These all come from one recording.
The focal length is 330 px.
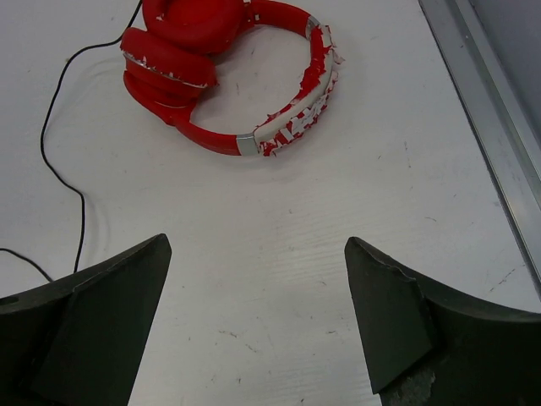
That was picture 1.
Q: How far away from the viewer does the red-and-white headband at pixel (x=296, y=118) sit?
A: In camera coordinates, the red-and-white headband at pixel (x=296, y=118) has a depth of 26.7 cm.
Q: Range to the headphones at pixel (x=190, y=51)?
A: The estimated depth of the headphones at pixel (x=190, y=51) from the camera is 29.6 cm.
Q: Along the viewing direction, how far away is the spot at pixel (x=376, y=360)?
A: The distance from the camera to the spot at pixel (x=376, y=360) comes out to 11.1 cm.
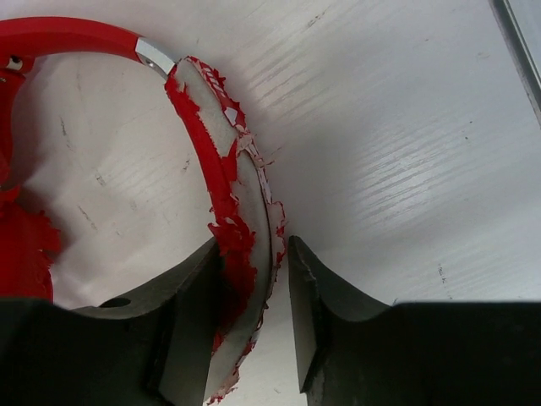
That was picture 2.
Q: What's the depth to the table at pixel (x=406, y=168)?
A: The table at pixel (x=406, y=168) is at a depth of 13.1 cm.
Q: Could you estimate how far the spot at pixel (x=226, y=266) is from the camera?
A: The z-distance from the camera to the spot at pixel (x=226, y=266) is 12.4 cm.
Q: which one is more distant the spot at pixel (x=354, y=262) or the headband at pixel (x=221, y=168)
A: Depth comparison of the spot at pixel (x=354, y=262) and the headband at pixel (x=221, y=168): the farther is the spot at pixel (x=354, y=262).
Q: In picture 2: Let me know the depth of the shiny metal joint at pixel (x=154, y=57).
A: The shiny metal joint at pixel (x=154, y=57) is at a depth of 11.8 cm.
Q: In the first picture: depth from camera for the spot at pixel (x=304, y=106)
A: Along the camera's viewing axis, the spot at pixel (x=304, y=106) is 26.6 cm out.
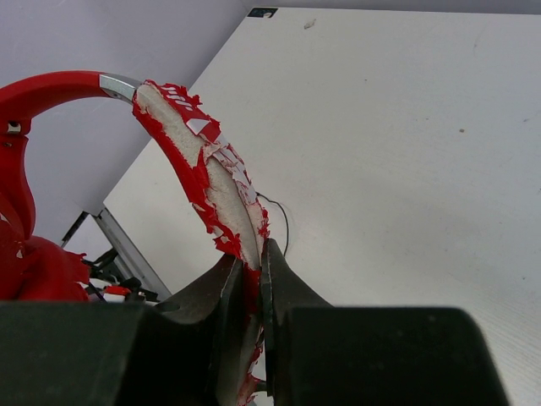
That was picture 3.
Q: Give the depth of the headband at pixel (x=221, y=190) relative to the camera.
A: From where the picture was taken, the headband at pixel (x=221, y=190) is about 11.3 cm away.
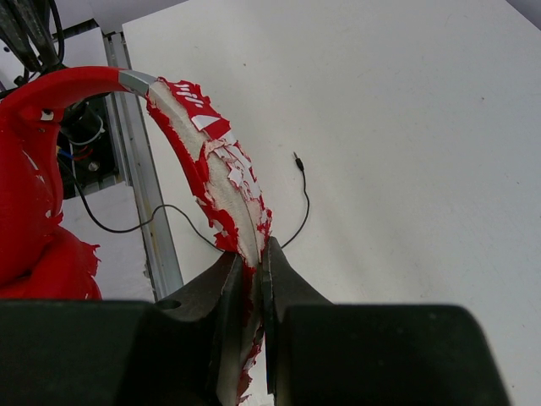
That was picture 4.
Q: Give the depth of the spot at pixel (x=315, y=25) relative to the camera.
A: The distance between the lens and the spot at pixel (x=315, y=25) is 64.1 cm.
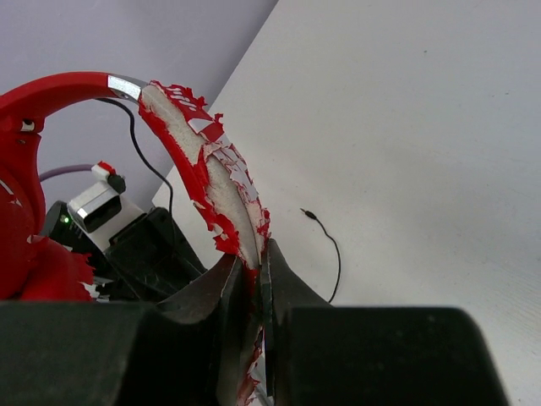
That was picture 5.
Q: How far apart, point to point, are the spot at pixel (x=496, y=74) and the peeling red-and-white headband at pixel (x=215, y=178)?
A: The Euclidean distance from the spot at pixel (x=496, y=74) to the peeling red-and-white headband at pixel (x=215, y=178) measures 47.6 cm.
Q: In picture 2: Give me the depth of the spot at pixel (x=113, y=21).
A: The range from the camera to the spot at pixel (x=113, y=21) is 12.9 cm.
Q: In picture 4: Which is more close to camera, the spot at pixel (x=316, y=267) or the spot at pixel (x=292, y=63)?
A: Between the spot at pixel (x=316, y=267) and the spot at pixel (x=292, y=63), the lens is nearest to the spot at pixel (x=316, y=267).
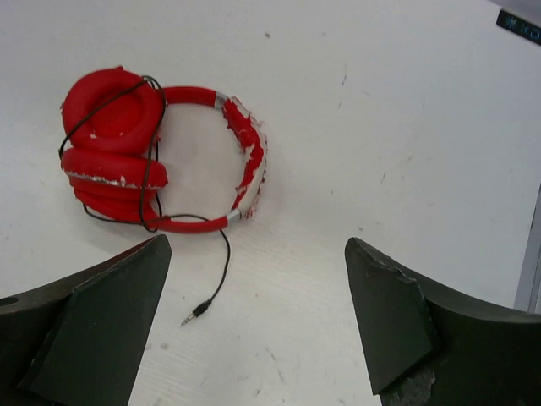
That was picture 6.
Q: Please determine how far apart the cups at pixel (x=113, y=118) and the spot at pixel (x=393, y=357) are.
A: The cups at pixel (x=113, y=118) and the spot at pixel (x=393, y=357) are 30.7 cm apart.
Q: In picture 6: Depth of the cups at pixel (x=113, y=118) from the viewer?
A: The image puts the cups at pixel (x=113, y=118) at a depth of 30.7 cm.
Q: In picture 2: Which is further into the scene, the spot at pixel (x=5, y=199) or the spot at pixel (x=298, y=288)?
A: In terms of distance to the camera, between the spot at pixel (x=5, y=199) and the spot at pixel (x=298, y=288) the larger belongs to the spot at pixel (x=5, y=199).
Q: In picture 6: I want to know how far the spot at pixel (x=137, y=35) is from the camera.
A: In camera coordinates, the spot at pixel (x=137, y=35) has a depth of 39.7 cm.
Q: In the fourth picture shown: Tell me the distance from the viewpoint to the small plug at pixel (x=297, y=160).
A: Along the camera's viewing axis, the small plug at pixel (x=297, y=160) is 51.5 cm out.
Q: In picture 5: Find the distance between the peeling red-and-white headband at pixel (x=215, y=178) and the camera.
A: The estimated depth of the peeling red-and-white headband at pixel (x=215, y=178) from the camera is 11.5 cm.
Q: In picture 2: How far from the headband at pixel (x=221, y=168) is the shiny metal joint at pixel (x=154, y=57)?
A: The distance from the shiny metal joint at pixel (x=154, y=57) to the headband at pixel (x=221, y=168) is 4.8 cm.
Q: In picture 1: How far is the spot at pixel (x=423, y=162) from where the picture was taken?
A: The z-distance from the camera to the spot at pixel (x=423, y=162) is 27.4 cm.
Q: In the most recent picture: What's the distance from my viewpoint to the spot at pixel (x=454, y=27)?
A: The range from the camera to the spot at pixel (x=454, y=27) is 45.3 cm.
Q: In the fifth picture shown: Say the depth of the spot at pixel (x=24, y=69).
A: The depth of the spot at pixel (x=24, y=69) is 66.5 cm.
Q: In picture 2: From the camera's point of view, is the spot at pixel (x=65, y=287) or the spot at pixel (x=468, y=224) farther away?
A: Given the spot at pixel (x=468, y=224) and the spot at pixel (x=65, y=287), the farther one from the lens is the spot at pixel (x=65, y=287).
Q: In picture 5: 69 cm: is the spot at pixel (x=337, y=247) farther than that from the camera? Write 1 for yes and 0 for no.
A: 0
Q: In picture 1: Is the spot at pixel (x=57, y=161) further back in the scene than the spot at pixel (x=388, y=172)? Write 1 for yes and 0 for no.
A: 1
